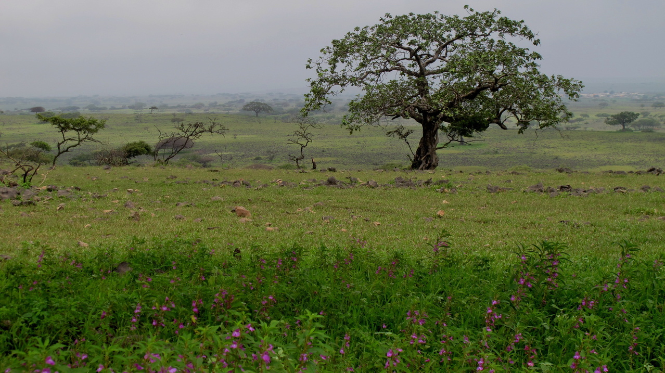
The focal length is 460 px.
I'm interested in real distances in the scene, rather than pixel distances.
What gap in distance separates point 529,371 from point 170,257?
4.69 meters

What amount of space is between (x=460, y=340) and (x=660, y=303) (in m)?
2.90

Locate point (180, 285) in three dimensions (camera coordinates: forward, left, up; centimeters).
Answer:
(518, 170, -111)

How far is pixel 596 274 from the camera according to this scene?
638 centimetres

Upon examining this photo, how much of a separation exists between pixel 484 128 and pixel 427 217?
19607 mm

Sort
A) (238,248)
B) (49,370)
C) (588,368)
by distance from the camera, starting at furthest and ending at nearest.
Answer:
1. (238,248)
2. (588,368)
3. (49,370)

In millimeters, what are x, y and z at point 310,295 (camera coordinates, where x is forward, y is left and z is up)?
(5379, 257, -1265)

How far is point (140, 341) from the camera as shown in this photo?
404 cm

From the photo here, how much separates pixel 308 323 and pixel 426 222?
24.8ft

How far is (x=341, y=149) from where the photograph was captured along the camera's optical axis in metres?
71.6

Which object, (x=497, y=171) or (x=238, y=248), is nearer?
(x=238, y=248)

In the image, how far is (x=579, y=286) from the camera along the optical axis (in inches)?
228

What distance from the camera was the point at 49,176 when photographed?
20.7m

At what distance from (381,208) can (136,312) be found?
29.6 ft

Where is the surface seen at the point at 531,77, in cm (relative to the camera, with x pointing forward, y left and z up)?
(2355, -1014, 554)

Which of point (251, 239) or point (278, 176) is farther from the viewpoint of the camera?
point (278, 176)

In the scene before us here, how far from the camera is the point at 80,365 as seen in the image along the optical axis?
3.50 meters

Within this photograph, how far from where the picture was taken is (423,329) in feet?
14.0

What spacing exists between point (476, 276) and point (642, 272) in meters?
2.24

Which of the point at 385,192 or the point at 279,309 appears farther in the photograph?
the point at 385,192

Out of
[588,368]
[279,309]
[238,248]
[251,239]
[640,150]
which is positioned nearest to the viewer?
[588,368]

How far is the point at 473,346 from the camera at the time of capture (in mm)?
4312

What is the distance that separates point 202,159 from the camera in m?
59.1
